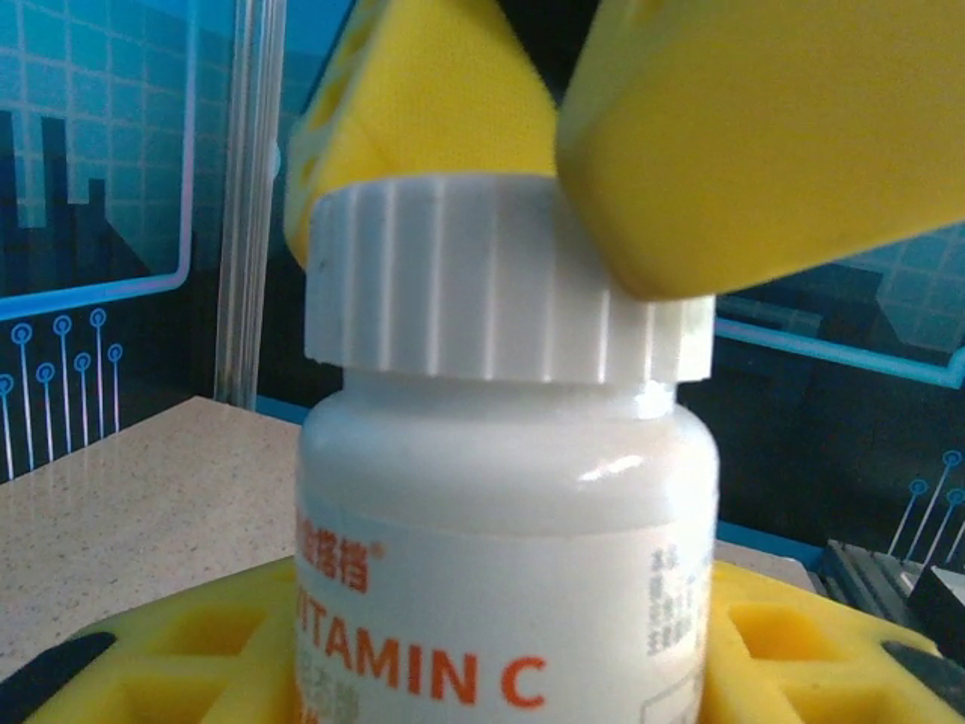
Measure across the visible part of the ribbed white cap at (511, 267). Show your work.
Actual size ≈ 1.6 cm
Edge pixels: (507, 378), (515, 175)
Size in pixels = sqrt((515 - 507)^2 + (378 - 175)^2) = 203 px
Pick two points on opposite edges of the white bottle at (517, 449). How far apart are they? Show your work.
Actual size ≈ 4.2 cm
Edge pixels: (301, 447), (715, 451)
Size in pixels = sqrt((715 - 301)^2 + (451 - 447)^2) = 414 px
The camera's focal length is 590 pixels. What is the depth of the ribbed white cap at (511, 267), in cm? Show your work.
Depth = focal length * actual size / size in pixels = 590 * 1.6 / 203 = 4.7 cm
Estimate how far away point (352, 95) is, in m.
0.080
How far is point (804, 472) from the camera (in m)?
0.629
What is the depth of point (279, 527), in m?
0.499
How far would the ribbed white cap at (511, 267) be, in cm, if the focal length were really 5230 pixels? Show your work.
Depth = focal length * actual size / size in pixels = 5230 * 1.6 / 203 = 41.2 cm
